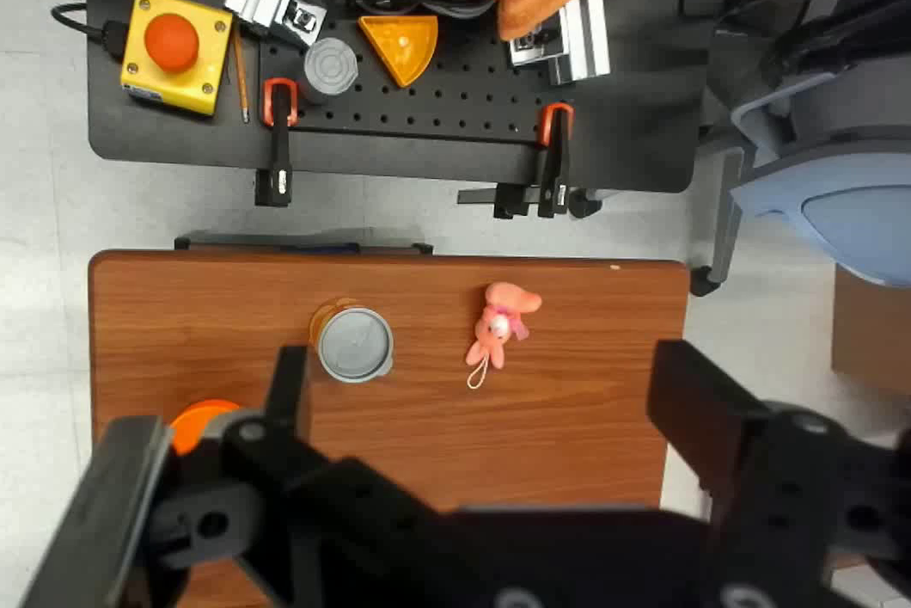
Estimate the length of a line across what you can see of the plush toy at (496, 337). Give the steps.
Actual span ~ 10.9 cm
Endpoints: (475, 388), (518, 286)
Span in the image = sqrt((518 - 475)**2 + (388 - 286)**2) = 111 px
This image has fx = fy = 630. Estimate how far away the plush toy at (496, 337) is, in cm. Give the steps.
Depth = focal length * actual span / span in the image = 630 * 10.9 / 111 = 61.9 cm
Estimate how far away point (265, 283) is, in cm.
55.7
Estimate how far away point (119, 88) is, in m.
0.52
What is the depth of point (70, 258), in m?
1.16
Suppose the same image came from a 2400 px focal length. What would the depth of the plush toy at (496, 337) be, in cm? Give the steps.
Depth = focal length * actual span / span in the image = 2400 * 10.9 / 111 = 235.7 cm
